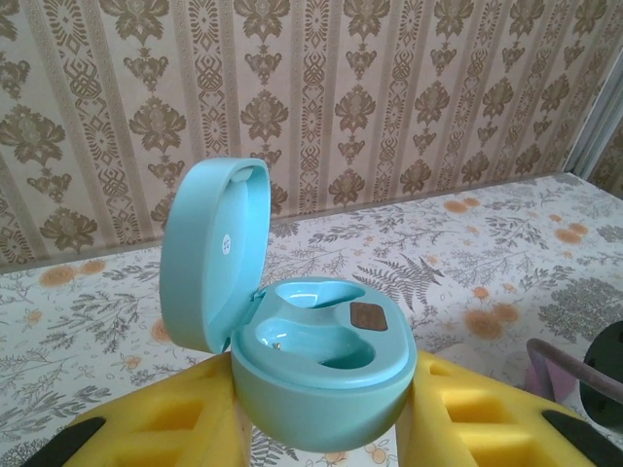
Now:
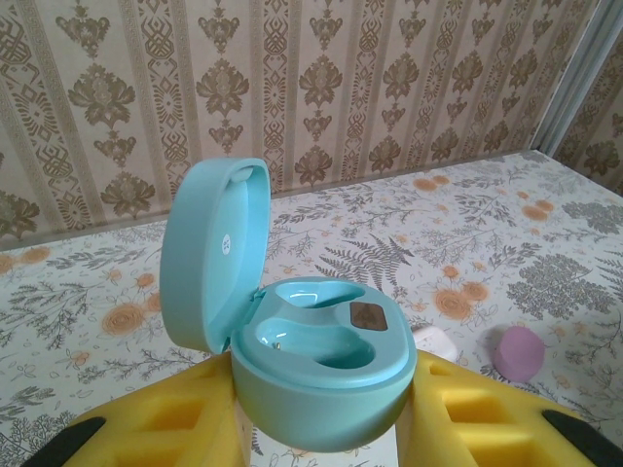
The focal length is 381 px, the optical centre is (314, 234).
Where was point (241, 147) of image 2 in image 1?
[279, 169]
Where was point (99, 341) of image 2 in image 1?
[149, 348]
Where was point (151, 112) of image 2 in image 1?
[199, 138]
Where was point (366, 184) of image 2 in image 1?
[397, 205]
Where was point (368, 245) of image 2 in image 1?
[399, 265]
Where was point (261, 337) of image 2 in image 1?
moved
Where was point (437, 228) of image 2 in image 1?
[467, 249]
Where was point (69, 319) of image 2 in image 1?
[123, 326]
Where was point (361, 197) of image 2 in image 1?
[392, 218]
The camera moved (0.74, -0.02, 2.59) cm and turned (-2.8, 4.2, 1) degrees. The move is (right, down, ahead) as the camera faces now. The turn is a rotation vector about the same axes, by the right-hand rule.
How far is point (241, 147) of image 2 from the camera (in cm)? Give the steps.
Same point in image 1: (279, 169)
Lens distortion: small
Corrected for the turn = (279, 169) rotated by (2.8, -4.2, -1) degrees = (249, 150)
Parallax in x = 249 - 241 = 8 px, too small to triangulate
Depth by eye ~ 55.6 cm
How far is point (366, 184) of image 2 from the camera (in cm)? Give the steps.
Same point in image 1: (397, 205)
Lens distortion: small
Corrected for the turn = (397, 205) rotated by (2.8, -4.2, -1) degrees = (368, 185)
Parallax in x = 368 - 366 = 2 px, too small to triangulate
Depth by eye ~ 64.2 cm
